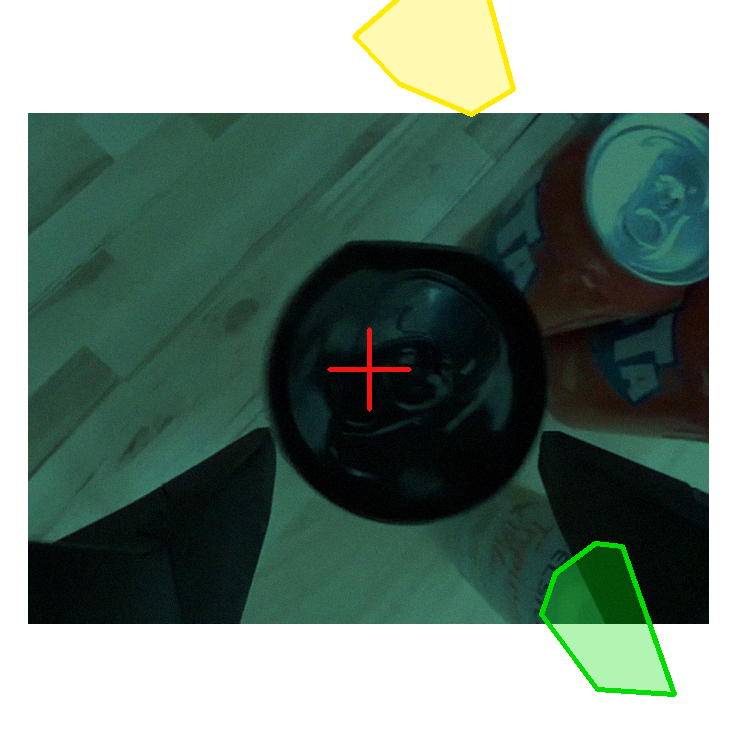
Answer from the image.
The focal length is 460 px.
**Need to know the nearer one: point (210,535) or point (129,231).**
point (210,535)

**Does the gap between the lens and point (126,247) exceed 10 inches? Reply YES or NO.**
YES

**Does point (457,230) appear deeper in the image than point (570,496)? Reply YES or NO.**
YES

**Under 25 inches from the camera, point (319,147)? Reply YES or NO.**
YES

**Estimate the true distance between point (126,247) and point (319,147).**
7.1 inches

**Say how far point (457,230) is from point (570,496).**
14.0 inches

